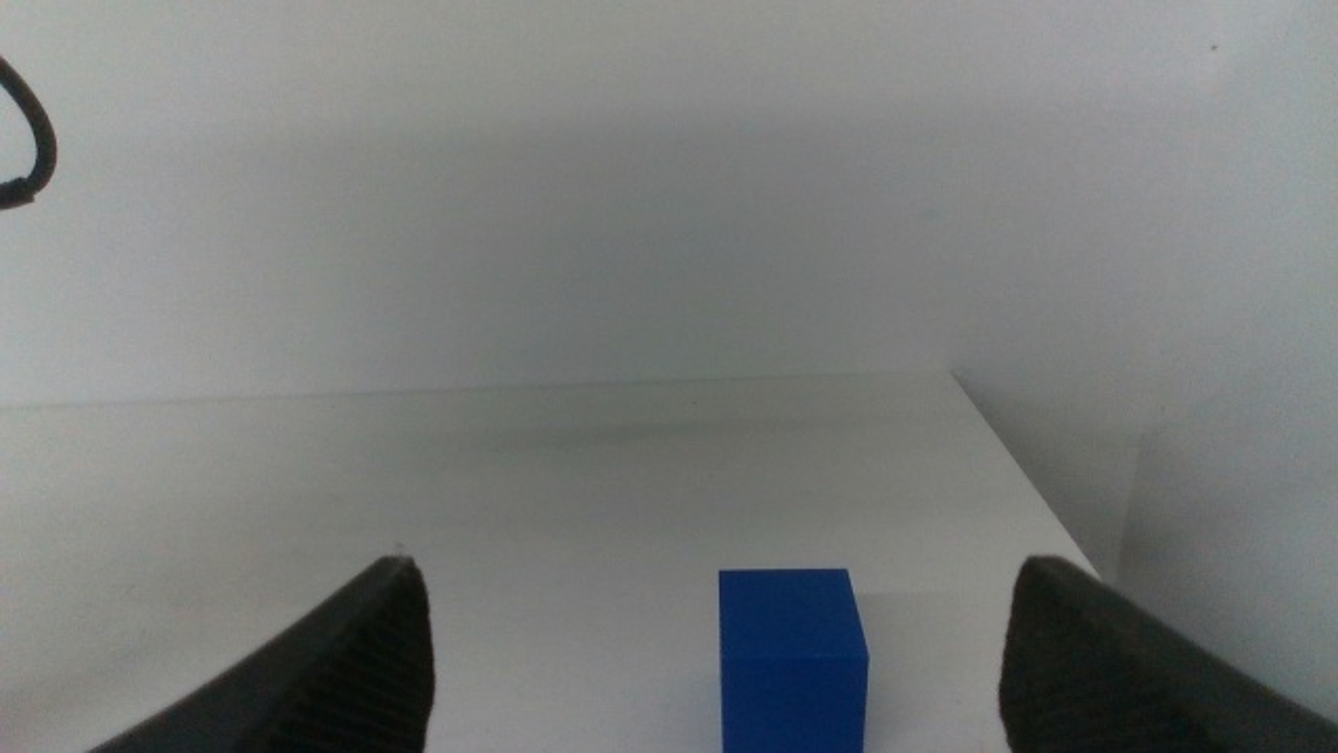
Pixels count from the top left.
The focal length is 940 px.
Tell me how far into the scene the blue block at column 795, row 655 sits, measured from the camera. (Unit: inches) 12.5 inches
